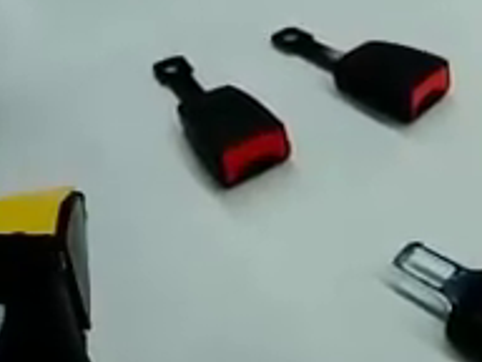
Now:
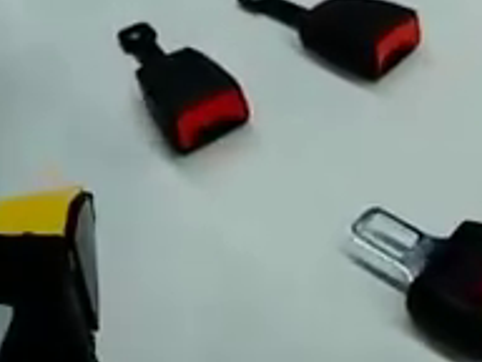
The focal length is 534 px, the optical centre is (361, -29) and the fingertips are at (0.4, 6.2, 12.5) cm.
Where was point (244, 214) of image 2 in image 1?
[289, 246]
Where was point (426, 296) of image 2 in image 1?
[465, 322]
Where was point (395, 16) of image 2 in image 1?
[427, 64]
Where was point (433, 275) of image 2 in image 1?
[470, 303]
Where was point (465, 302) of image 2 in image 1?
out of view
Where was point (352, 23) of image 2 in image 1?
[386, 69]
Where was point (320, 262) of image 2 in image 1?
[362, 292]
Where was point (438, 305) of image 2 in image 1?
[477, 329]
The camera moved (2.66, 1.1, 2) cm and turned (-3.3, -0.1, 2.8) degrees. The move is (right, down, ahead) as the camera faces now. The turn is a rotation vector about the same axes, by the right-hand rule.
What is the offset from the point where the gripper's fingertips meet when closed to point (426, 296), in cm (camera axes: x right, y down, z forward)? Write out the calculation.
Match in image 1: (465, 322)
Lens distortion: too large to triangulate
Depth ≈ 17.3 cm
Right of the camera ≈ 2.4 cm
Down from the camera ≈ 12.3 cm
Offset = (right, down, depth) - fingertips = (2.4, 12.3, 17.3) - (0.4, 6.2, 12.5) = (2.0, 6.1, 4.8) cm
Between the fingers? no
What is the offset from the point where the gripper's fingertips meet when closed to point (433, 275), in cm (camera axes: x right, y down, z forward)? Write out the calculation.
Match in image 1: (470, 303)
Lens distortion: too large to triangulate
Depth ≈ 17.8 cm
Right of the camera ≈ 2.7 cm
Down from the camera ≈ 11.6 cm
Offset = (right, down, depth) - fingertips = (2.7, 11.6, 17.8) - (0.4, 6.2, 12.5) = (2.3, 5.4, 5.3) cm
Between the fingers? no
